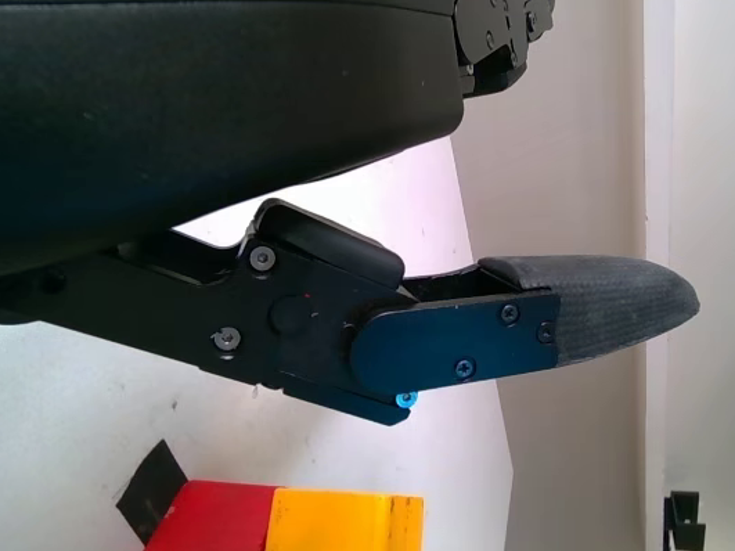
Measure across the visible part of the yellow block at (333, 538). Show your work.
Physical size ≈ 4.9 cm
Edges: (268, 536), (421, 543)
Apparent size = √((421 - 268)² + (543 - 536)²) = 153 px
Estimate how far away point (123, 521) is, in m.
0.164
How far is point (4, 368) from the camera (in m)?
0.135
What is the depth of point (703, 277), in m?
0.587
